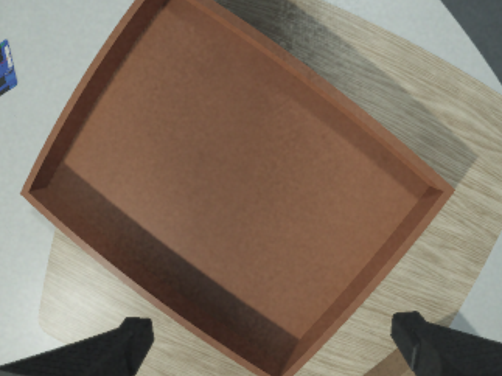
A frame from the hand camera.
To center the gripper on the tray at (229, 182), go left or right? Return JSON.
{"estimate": "left"}

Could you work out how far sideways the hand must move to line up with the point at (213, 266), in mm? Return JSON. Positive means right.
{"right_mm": -49}

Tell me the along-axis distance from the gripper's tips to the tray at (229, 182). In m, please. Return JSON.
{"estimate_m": 0.216}

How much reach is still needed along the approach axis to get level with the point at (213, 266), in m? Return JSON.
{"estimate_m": 0.219}

